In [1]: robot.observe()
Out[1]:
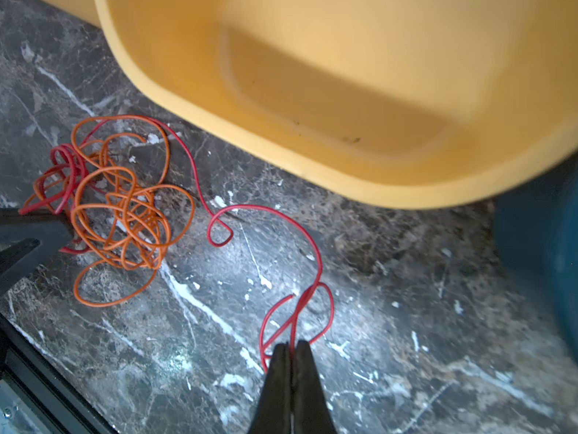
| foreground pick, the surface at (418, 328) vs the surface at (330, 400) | surface at (418, 328) |
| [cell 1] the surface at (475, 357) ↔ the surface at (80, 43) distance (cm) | 31.2 |
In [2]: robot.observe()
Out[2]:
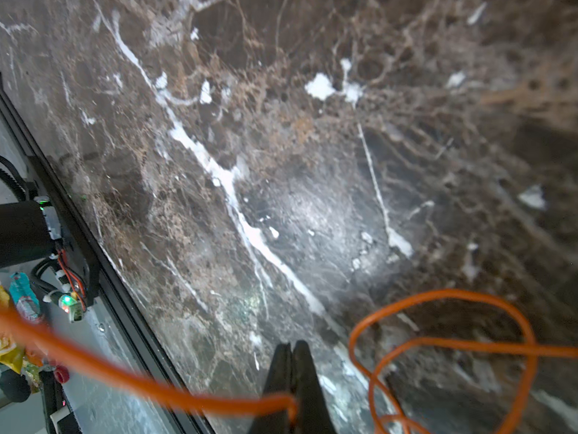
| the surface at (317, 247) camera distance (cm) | 9.9 |
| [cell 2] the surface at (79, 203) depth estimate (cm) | 26.4 |
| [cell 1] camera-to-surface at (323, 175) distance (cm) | 7.1 |
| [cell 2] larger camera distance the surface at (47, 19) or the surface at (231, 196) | surface at (47, 19) |
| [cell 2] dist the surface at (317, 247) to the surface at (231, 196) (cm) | 5.1 |
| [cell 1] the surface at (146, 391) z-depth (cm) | 20.0 |
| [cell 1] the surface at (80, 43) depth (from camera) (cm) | 18.1 |
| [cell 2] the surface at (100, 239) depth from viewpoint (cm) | 24.6 |
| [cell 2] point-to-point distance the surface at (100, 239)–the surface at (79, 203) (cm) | 5.2 |
